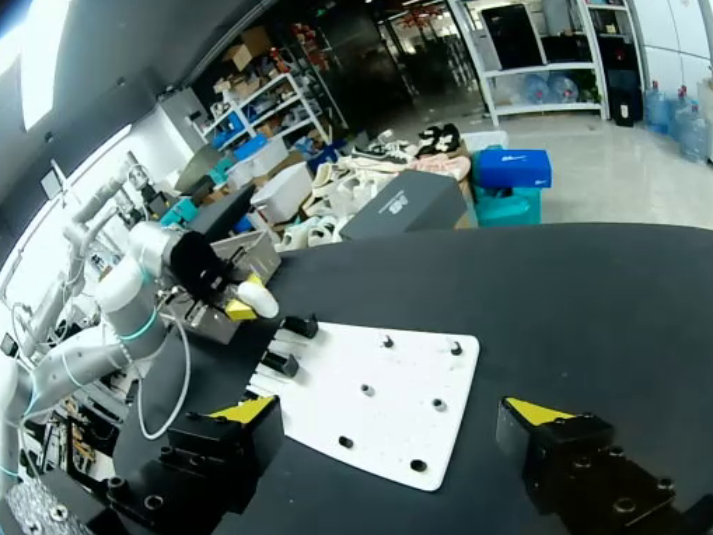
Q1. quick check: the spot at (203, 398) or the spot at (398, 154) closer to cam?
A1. the spot at (203, 398)

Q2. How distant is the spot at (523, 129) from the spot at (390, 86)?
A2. 7.0 feet

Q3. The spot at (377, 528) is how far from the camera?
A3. 0.6 feet

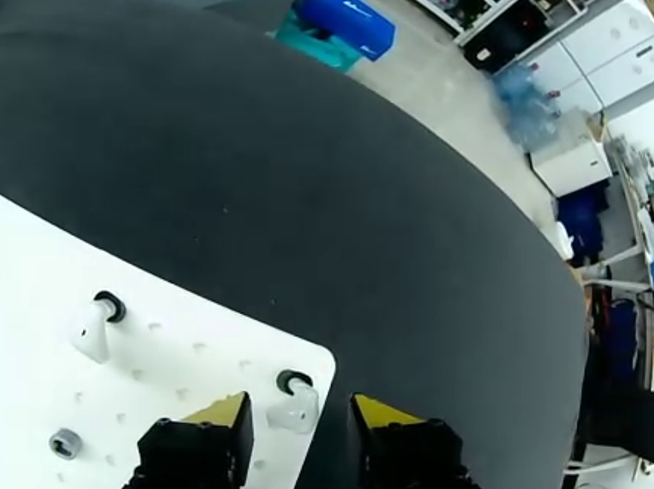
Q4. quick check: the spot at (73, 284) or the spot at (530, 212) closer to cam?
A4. the spot at (73, 284)

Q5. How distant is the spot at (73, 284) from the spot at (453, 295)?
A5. 0.7 feet

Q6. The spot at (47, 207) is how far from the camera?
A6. 0.3 feet

